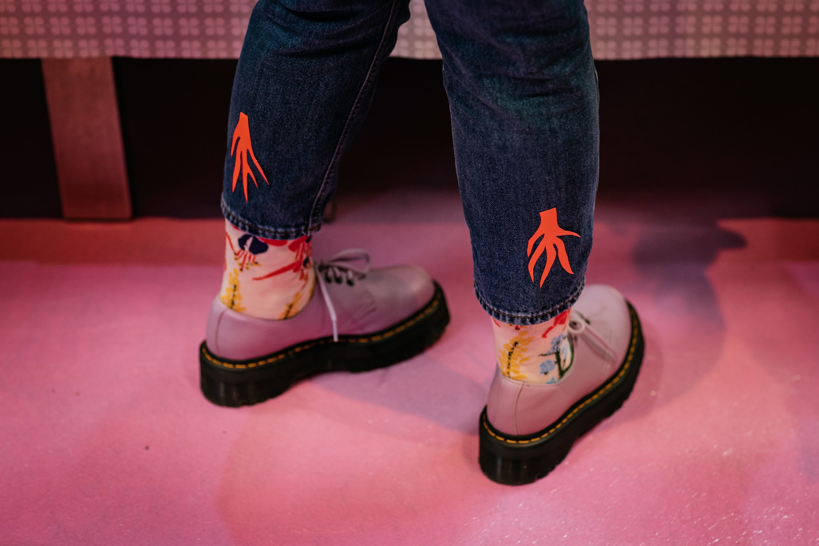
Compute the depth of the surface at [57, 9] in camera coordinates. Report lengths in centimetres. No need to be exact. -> 109
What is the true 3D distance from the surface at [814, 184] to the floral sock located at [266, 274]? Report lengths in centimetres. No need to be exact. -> 81
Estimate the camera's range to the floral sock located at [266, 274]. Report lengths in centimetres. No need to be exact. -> 91
